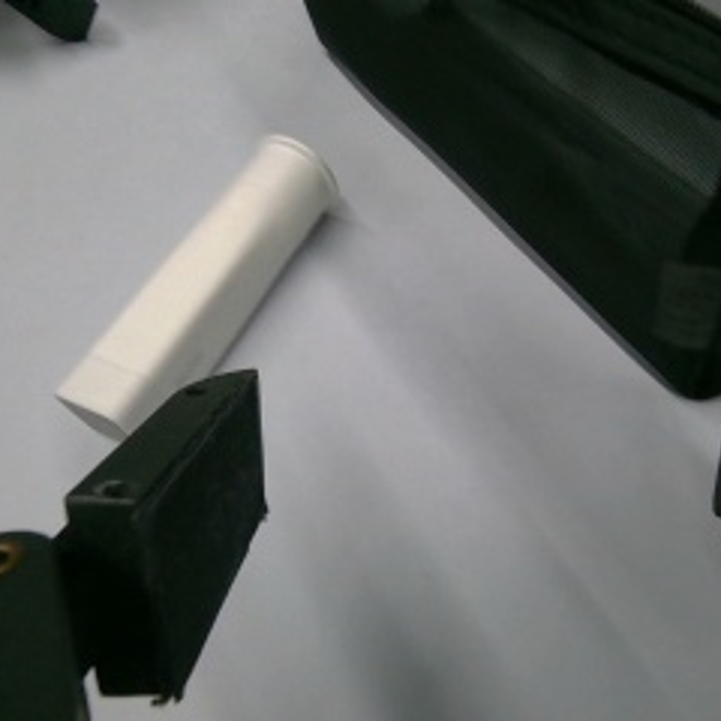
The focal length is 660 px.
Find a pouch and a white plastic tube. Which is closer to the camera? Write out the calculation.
Pouch: at (659, 151), depth ≈ 19.9 cm
White plastic tube: at (166, 337), depth ≈ 14.9 cm
Depths: 14.9 < 19.9
Answer: white plastic tube
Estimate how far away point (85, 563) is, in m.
0.07
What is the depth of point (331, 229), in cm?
19.5
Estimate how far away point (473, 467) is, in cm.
14.8
